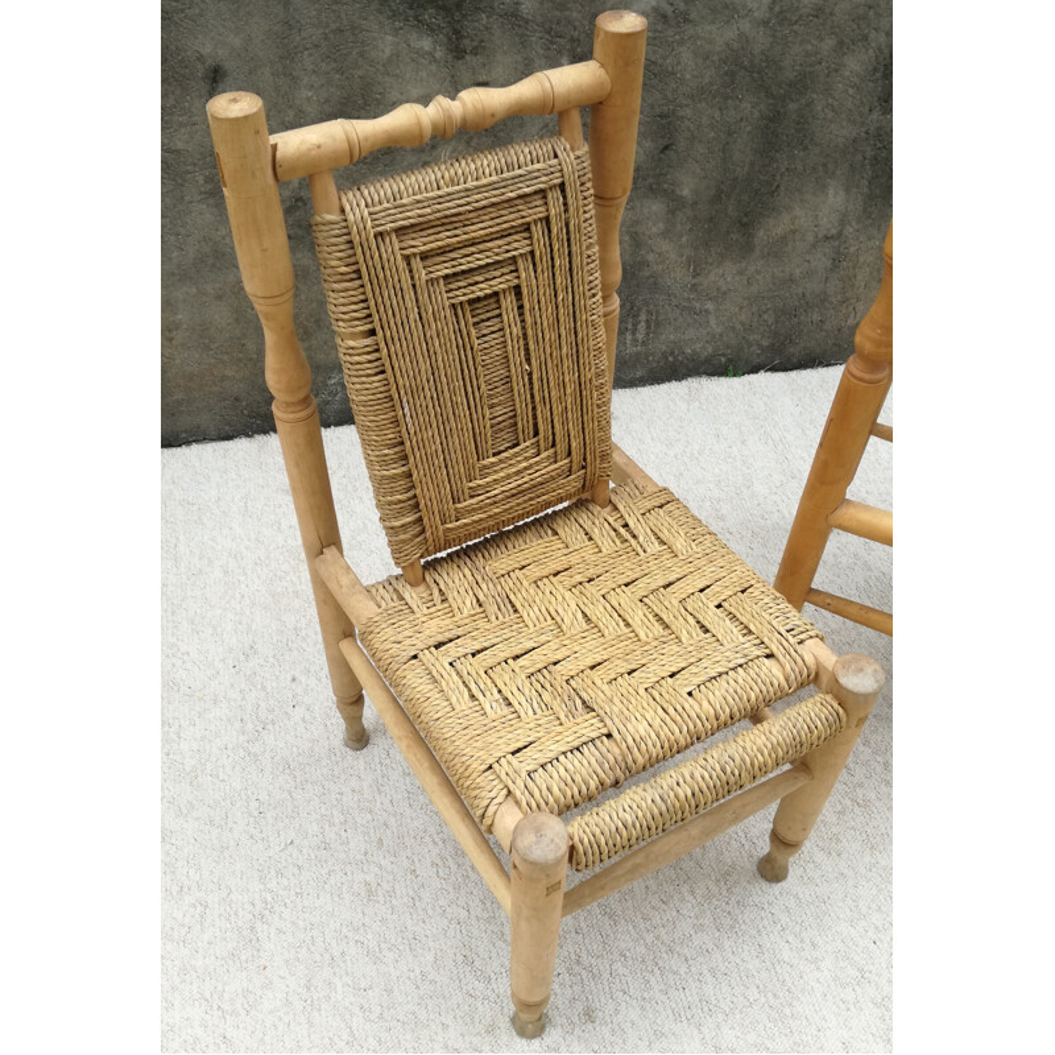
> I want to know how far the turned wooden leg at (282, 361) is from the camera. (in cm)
177.2 centimeters
